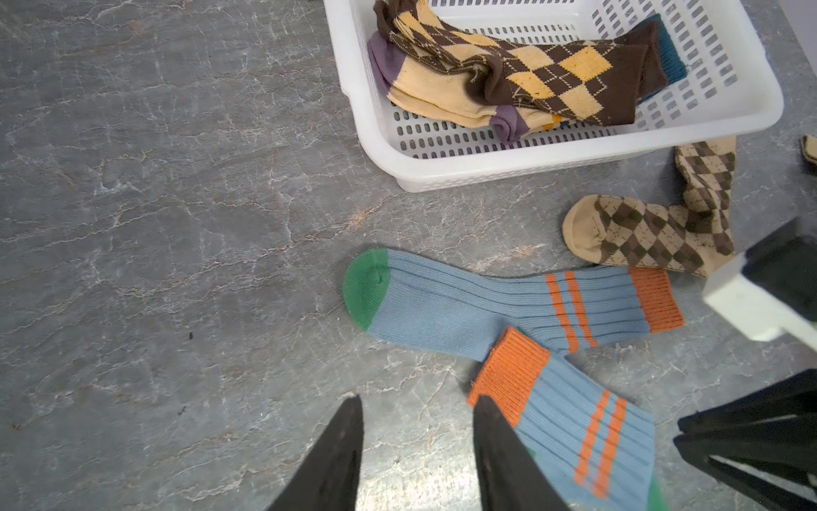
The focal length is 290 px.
If a hook dragged the basket seen at (727, 100) horizontally until it lined up with the picture's centre, would it move right or left? Answer: Left
Would pushing the tan argyle sock seen at (619, 231) toward the gripper mean moving it rightward in the camera's view? Answer: No
